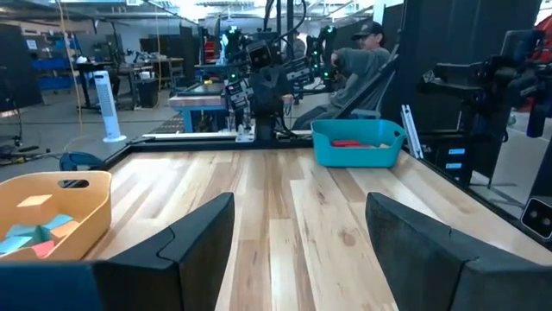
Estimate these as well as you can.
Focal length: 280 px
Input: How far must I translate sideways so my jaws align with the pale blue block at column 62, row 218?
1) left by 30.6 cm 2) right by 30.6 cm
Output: 1)
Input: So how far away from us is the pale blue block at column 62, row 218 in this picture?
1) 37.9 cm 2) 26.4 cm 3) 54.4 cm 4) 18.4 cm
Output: 1)
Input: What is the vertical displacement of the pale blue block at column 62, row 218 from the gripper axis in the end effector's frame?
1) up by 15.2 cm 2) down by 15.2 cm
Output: 2)
